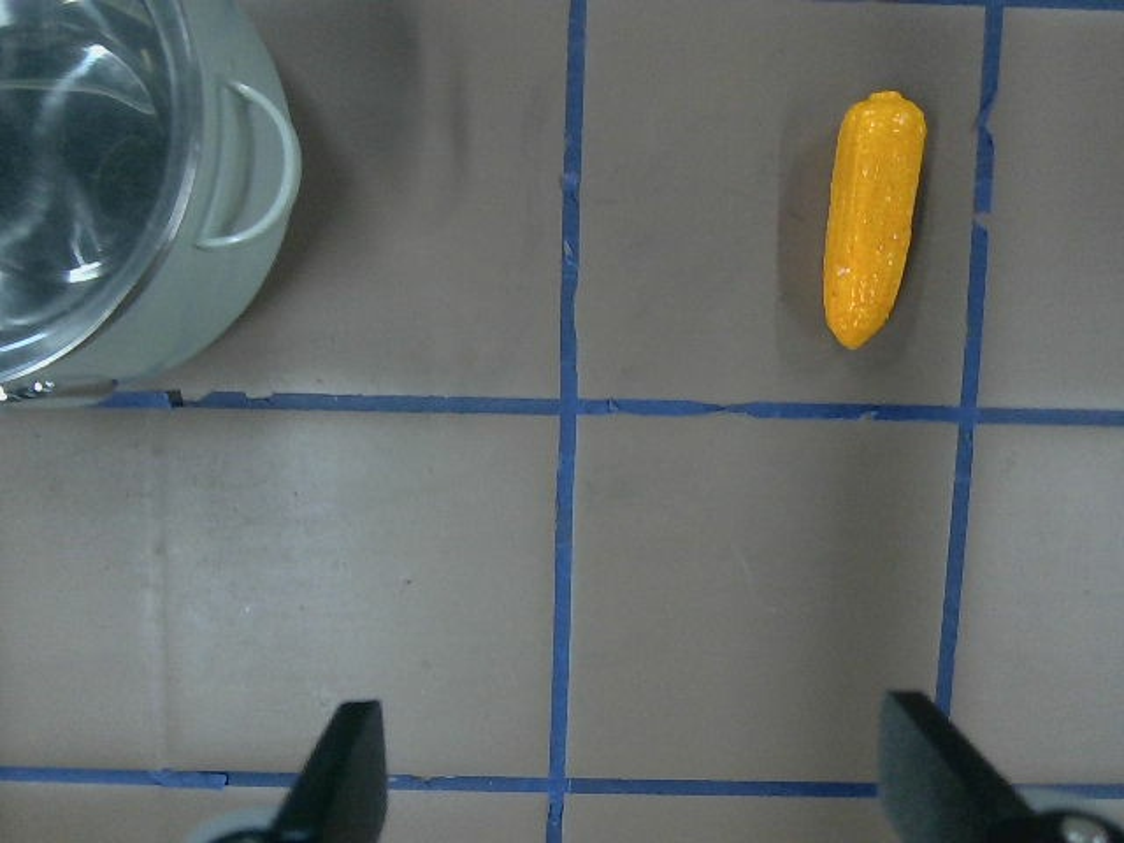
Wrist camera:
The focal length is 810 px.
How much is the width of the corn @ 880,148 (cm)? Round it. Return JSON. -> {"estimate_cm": 4}
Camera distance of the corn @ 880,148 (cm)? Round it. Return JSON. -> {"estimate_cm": 43}
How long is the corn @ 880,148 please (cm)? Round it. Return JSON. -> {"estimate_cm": 14}
